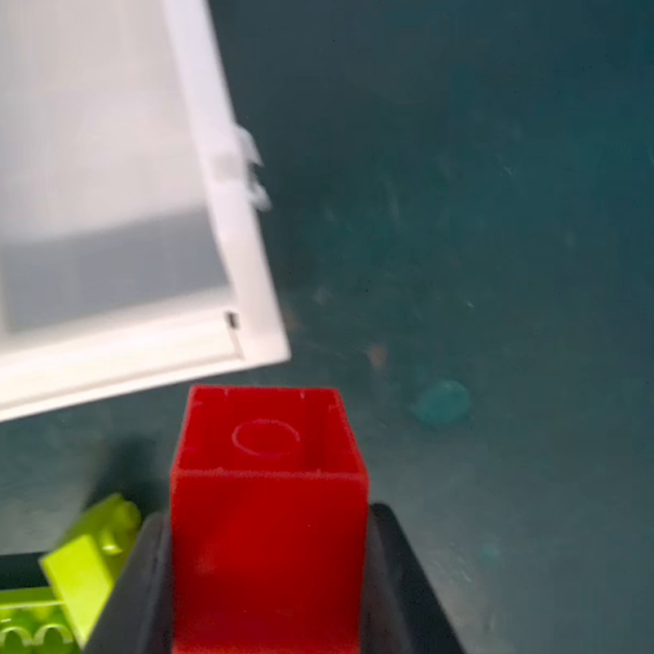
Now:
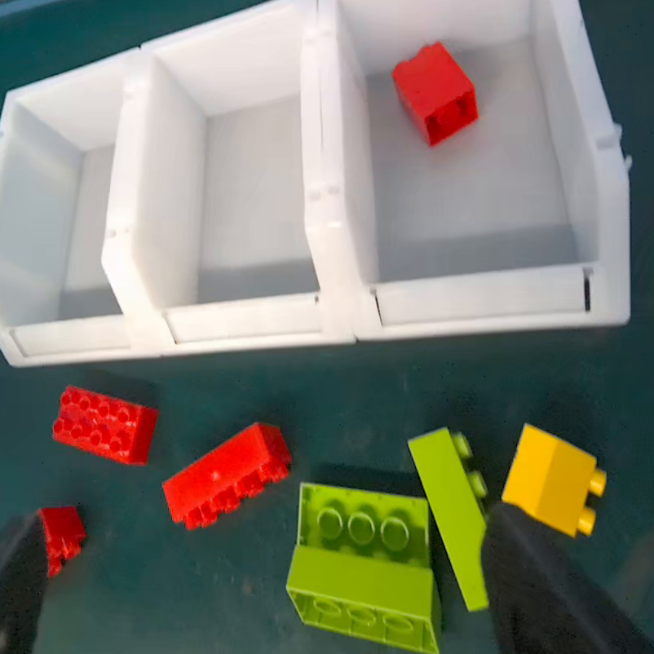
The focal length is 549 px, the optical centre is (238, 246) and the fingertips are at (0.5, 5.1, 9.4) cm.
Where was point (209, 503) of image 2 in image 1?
out of view
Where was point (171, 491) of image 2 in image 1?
out of view
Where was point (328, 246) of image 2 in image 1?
out of view
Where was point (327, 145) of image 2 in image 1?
out of view
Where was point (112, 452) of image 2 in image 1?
out of view
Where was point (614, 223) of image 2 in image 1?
[246, 270]
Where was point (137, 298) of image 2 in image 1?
out of view
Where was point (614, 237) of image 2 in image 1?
[249, 284]
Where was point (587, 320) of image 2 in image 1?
[242, 364]
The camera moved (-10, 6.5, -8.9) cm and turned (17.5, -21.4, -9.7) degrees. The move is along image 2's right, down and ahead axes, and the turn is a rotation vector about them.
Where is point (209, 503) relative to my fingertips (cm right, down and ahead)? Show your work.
Match in image 1: out of view, so can't triangulate
Estimated depth ≈ 29.4 cm
Right of the camera ≈ -1.5 cm
Down from the camera ≈ 12.9 cm
Offset = (right, down, depth) - fingertips = (-1.5, 12.9, 29.4) - (0.5, 5.1, 9.4) = (-2.0, 7.8, 20.0) cm
Between the fingers? no
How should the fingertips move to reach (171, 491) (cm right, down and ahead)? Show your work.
Match in image 1: out of view, so can't triangulate
Estimated depth ≈ 30.0 cm
Right of the camera ≈ -3.6 cm
Down from the camera ≈ 12.5 cm
Offset = (right, down, depth) - fingertips = (-3.6, 12.5, 30.0) - (0.5, 5.1, 9.4) = (-4.1, 7.4, 20.6) cm
Between the fingers? no
